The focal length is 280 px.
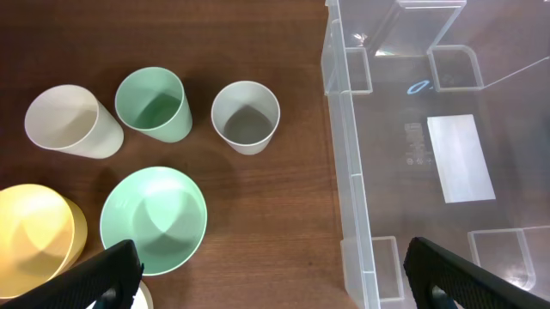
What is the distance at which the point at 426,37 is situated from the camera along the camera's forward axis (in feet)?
1.304

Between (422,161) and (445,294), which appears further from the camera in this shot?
(422,161)

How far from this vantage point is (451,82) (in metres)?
0.421

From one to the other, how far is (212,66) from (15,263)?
35.5cm

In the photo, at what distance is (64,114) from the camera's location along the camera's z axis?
340 mm

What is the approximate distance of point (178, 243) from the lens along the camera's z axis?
13.80 inches

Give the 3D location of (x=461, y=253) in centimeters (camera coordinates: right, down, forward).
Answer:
(24.1, 12.8, 36.0)

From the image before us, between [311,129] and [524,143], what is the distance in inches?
12.31

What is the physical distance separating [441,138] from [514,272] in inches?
7.62

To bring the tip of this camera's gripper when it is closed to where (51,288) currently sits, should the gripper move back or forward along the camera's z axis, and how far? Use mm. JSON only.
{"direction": "back", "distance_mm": 33}

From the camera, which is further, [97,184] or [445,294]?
[97,184]

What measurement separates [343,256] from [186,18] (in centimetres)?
42.3

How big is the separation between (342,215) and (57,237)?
0.360 meters

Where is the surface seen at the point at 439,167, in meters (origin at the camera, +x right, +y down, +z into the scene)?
(0.228, 0.018, 0.387)

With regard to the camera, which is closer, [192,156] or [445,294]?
[445,294]

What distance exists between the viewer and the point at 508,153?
1.305ft

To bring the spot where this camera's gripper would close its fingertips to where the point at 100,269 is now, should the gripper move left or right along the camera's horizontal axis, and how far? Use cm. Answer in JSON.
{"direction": "left", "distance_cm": 4.6}

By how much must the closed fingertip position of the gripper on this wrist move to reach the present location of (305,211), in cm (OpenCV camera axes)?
(4.0, 4.1, 27.4)

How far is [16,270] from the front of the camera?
13.00 inches

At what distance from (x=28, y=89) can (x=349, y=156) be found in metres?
0.462

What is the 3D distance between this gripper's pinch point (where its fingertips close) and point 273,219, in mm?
275

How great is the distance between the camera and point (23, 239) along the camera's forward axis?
1.131 feet

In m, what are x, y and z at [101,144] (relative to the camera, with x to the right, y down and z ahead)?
(-0.211, -0.013, 0.336)

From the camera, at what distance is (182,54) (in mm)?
424

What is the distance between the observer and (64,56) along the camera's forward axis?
1.370 feet
